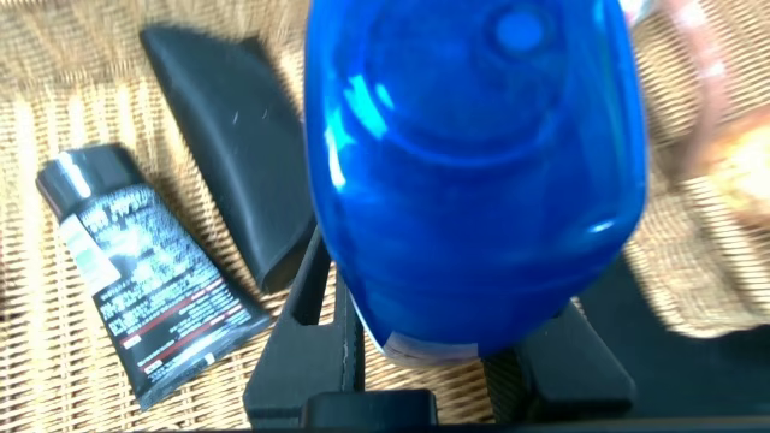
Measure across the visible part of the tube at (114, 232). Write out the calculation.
Physical size ≈ 13.3 cm
Edge pixels: (60, 154), (207, 365)
Apparent size = √((207 − 60)² + (365 − 154)²) = 257 px
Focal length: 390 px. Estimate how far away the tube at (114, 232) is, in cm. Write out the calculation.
Depth = focal length × physical size ÷ apparent size = 390 × 13.3 ÷ 257 = 20.2 cm
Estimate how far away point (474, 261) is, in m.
0.053
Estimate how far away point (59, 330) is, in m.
0.213
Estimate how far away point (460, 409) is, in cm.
21.4
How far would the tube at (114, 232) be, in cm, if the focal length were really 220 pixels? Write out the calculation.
Depth = focal length × physical size ÷ apparent size = 220 × 13.3 ÷ 257 = 11.4 cm
